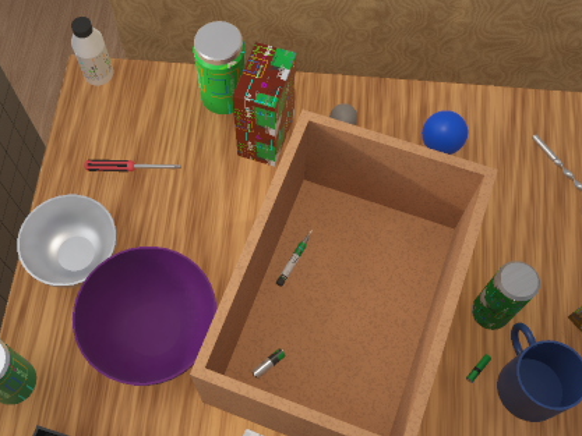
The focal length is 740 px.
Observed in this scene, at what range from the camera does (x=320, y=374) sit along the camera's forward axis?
1009 mm

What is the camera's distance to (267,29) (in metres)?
1.52

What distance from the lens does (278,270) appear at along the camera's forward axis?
107.1 centimetres

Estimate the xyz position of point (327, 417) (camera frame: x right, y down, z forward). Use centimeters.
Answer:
(4.0, 22.2, 82.1)

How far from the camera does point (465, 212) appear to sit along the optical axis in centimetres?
103.1

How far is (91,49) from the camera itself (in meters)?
1.12

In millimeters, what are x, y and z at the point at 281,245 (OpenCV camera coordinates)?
(-15, 41, 1087)

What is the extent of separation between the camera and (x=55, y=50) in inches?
90.09

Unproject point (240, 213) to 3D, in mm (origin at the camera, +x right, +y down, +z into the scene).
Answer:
(-76, -6, 1111)

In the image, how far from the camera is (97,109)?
1.18 meters

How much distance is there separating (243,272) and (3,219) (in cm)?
67.2

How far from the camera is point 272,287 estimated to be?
106.0 cm

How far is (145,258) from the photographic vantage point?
1.02m

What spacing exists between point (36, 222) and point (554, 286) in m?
0.75
